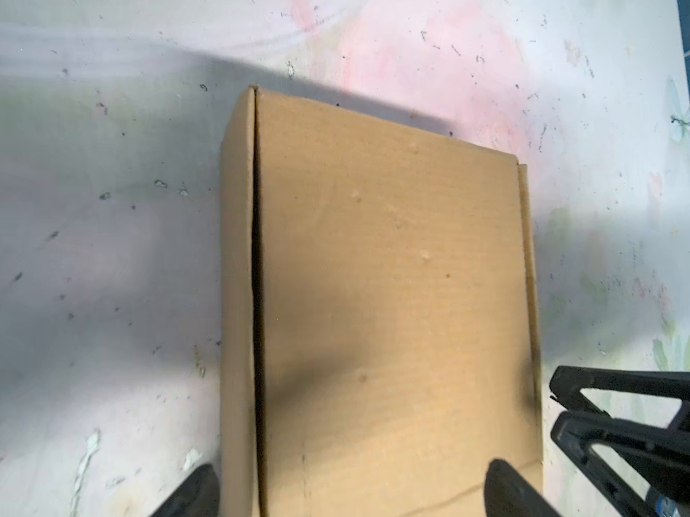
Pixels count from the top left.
(1) offset fingertips→the cardboard at (381, 316), gripper frame, all three axes
Use mm. Return JSON. Positive means left and up and forward.
Solution: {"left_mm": -14, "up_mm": 13, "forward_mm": 55}
